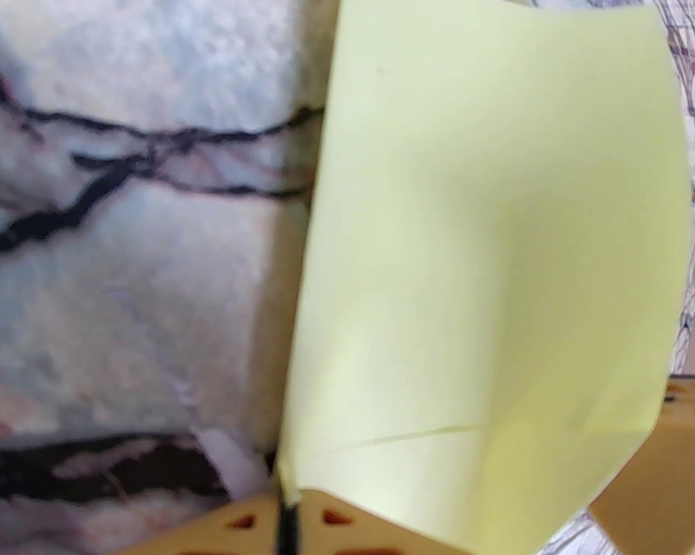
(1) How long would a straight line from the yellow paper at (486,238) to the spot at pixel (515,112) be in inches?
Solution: 1.2in
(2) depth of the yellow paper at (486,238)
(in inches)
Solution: 4.7in
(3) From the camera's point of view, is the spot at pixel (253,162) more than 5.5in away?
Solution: no
